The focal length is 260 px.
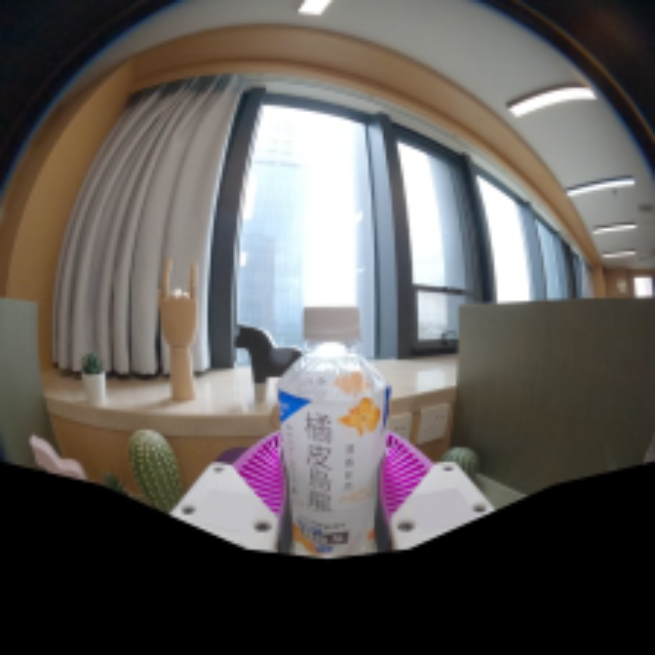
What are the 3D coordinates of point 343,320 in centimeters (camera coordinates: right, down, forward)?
(0.7, -0.3, 11.5)

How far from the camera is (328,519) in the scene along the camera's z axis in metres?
0.101

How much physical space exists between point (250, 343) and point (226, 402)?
0.411ft

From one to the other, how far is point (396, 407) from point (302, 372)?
1.419ft

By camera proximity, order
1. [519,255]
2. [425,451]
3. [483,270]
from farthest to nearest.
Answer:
[519,255]
[483,270]
[425,451]

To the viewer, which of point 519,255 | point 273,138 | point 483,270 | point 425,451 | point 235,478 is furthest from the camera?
point 519,255

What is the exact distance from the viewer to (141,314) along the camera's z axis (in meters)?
0.560

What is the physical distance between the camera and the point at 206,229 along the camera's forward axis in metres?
0.695

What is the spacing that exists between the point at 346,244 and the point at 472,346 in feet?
2.740

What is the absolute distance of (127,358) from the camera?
1.751ft

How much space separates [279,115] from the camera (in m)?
1.018

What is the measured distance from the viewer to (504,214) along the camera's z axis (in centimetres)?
168.0

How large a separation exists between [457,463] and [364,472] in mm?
443

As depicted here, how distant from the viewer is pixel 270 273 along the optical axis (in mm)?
1035

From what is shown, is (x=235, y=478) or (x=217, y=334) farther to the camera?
(x=217, y=334)

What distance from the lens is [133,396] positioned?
0.407 meters

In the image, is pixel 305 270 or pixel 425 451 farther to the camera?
pixel 305 270

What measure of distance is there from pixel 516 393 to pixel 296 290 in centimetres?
90.3

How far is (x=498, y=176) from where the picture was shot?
1549 millimetres

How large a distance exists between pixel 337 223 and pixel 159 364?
0.971 meters

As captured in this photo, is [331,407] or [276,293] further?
[276,293]

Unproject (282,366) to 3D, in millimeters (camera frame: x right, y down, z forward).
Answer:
(-88, 77, 478)

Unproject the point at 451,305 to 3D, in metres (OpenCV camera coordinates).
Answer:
(0.684, -0.117, 1.302)
